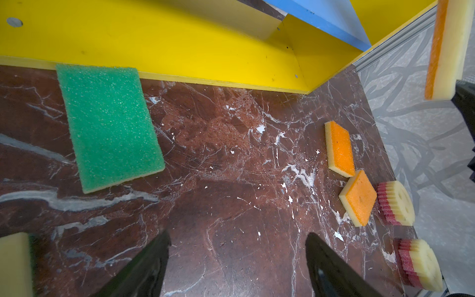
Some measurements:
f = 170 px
Q: Suppose the green sponge at (117, 152) is centered in the frame; which way should the camera turn to center the orange-faced sponge at (339, 151) instead, left or right?
A: Right.
Q: Would pushing the orange-faced sponge at (339, 151) toward the green sponge at (117, 152) send it rightward in this image?
A: No.
